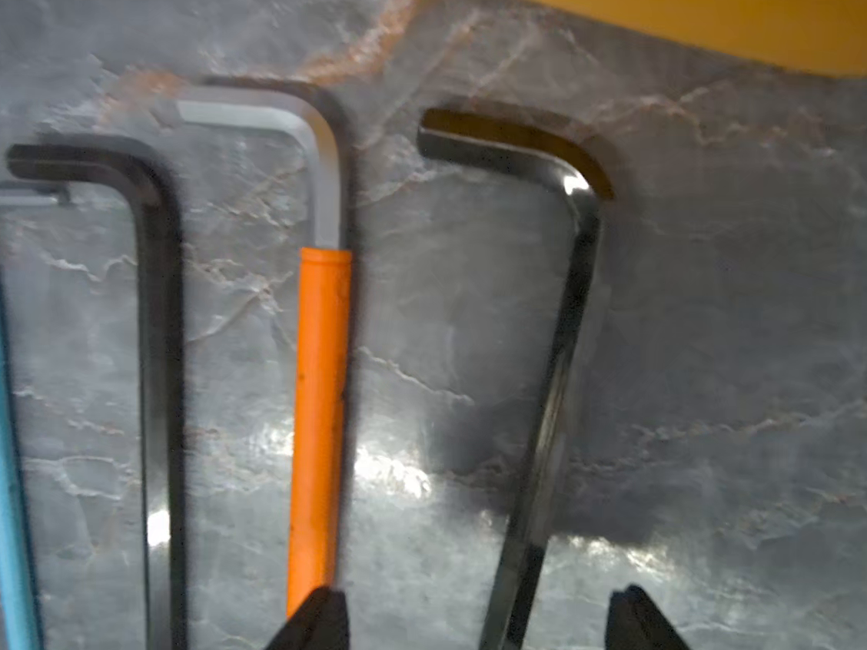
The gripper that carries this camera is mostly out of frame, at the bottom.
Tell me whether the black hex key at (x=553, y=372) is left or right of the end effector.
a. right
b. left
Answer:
a.
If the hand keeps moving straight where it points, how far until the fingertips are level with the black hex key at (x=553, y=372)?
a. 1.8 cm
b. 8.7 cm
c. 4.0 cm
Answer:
c.
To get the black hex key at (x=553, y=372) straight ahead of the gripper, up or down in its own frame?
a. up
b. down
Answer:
a.
